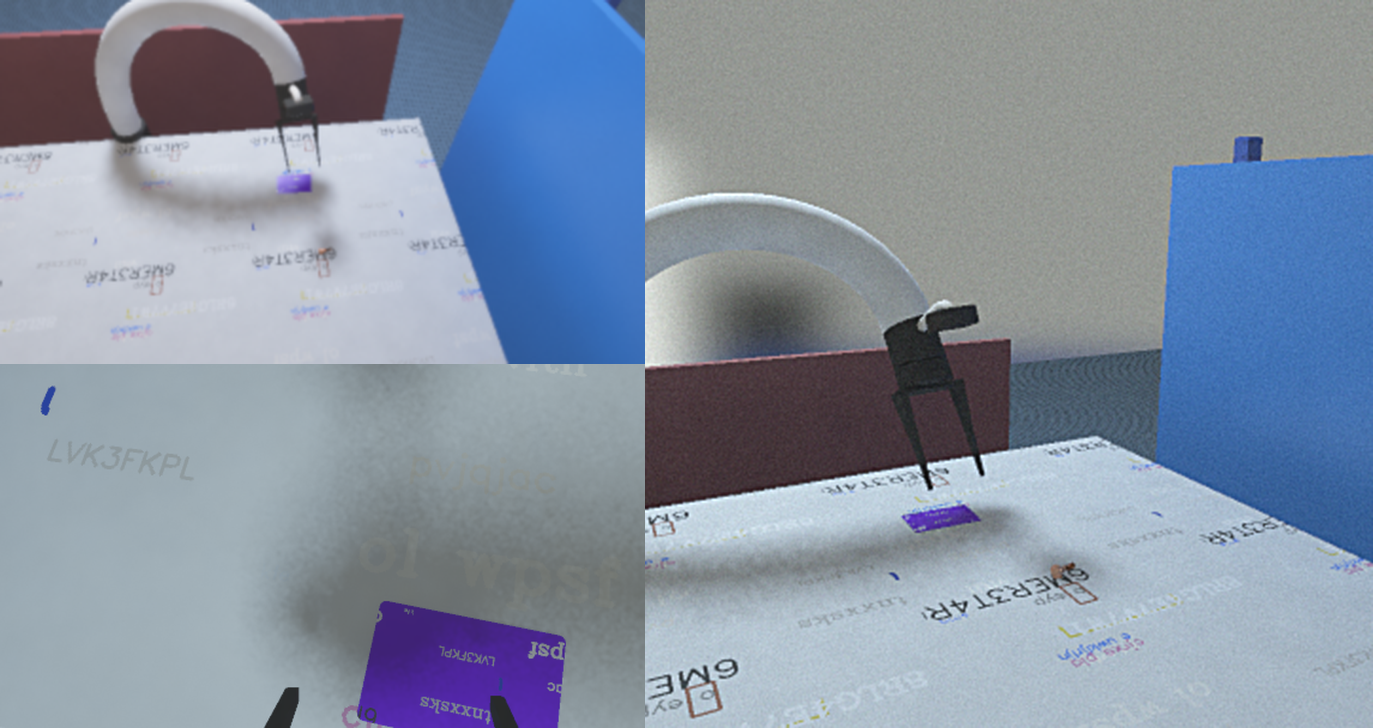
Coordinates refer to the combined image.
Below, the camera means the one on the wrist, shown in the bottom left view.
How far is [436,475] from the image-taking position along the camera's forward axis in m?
0.244

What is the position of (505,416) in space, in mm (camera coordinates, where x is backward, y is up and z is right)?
(-247, 69, 97)

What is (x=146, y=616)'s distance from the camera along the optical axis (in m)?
0.248

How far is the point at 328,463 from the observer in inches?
10.07

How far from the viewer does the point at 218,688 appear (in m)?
0.232

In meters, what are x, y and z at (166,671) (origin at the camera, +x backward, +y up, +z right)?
(-0.239, -0.057, -0.070)

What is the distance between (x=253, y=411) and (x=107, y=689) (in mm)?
155

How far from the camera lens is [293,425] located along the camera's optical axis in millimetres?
266

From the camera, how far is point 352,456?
25.4 cm

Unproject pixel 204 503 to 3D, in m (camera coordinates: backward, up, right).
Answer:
(-0.261, 0.022, -0.059)

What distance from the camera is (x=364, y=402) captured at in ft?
0.862

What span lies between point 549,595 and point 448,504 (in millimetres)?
65

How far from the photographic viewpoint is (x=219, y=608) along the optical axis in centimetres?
24.3

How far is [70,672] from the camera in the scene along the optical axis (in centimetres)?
24.6
